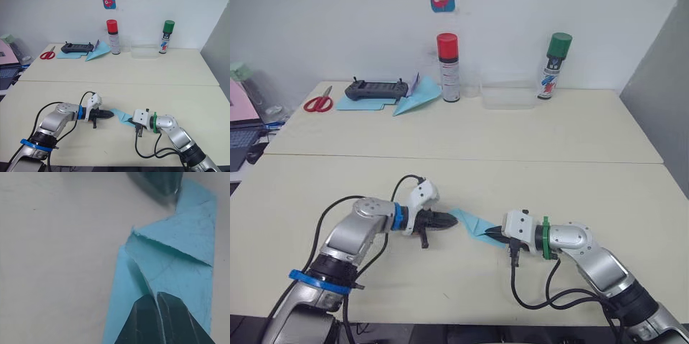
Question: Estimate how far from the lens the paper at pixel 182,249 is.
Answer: Around 0.117 meters

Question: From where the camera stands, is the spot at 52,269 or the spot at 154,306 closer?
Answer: The spot at 154,306

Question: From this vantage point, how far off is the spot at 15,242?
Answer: Around 0.110 meters

